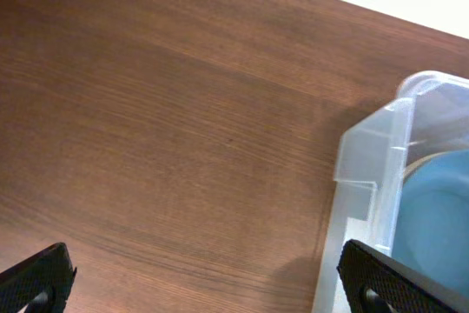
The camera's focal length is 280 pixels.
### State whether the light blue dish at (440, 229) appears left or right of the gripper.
right

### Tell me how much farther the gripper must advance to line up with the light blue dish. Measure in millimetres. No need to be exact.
194mm

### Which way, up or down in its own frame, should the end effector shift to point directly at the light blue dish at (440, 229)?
down

